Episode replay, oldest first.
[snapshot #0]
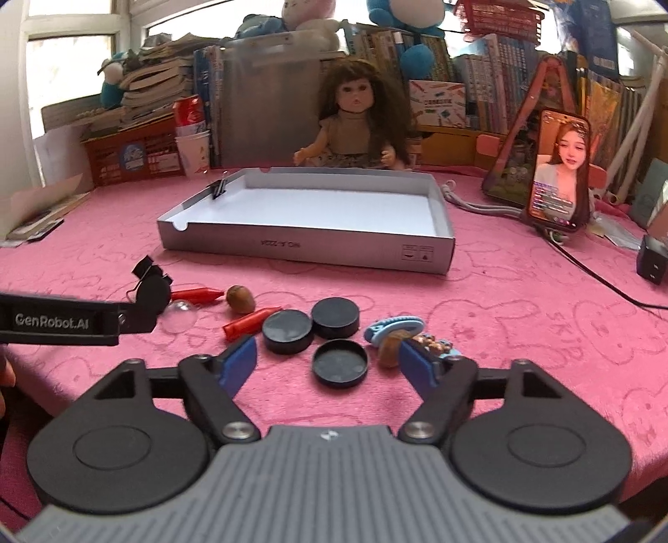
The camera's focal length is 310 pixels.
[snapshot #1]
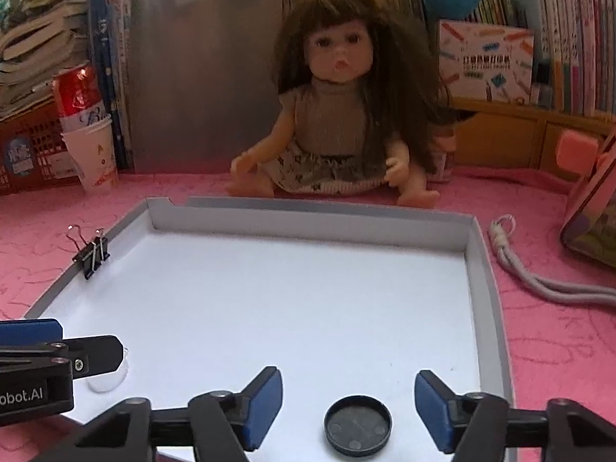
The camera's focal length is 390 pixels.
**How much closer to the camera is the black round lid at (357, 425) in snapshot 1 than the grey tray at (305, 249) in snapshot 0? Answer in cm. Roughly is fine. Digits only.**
9

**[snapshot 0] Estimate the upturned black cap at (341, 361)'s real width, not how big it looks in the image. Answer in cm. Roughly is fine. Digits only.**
3

